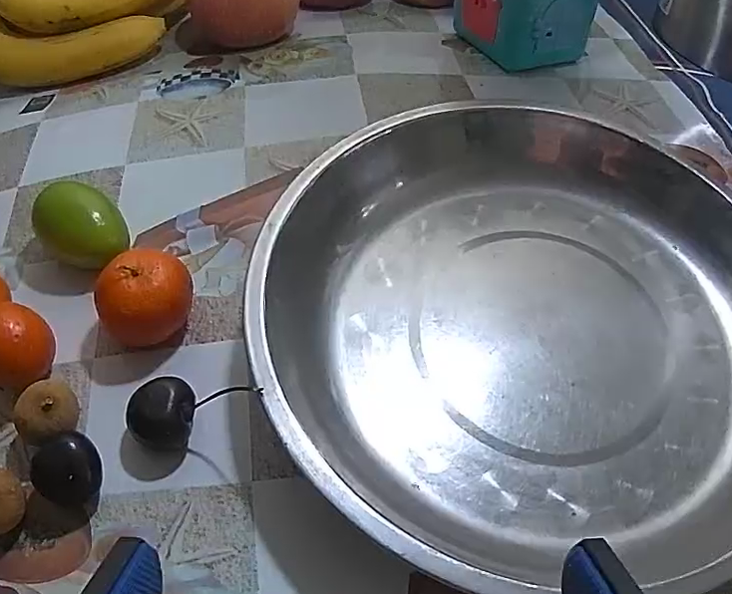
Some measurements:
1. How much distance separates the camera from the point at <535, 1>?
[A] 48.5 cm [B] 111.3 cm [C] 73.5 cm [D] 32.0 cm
D
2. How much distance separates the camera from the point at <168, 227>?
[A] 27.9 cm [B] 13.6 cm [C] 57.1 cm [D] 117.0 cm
A
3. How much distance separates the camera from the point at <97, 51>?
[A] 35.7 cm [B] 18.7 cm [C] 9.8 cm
A
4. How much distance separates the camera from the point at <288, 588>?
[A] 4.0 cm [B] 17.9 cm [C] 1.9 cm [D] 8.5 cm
B
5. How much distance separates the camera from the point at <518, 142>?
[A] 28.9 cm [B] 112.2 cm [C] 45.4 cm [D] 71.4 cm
A
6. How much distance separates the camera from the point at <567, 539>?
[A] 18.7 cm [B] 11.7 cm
A
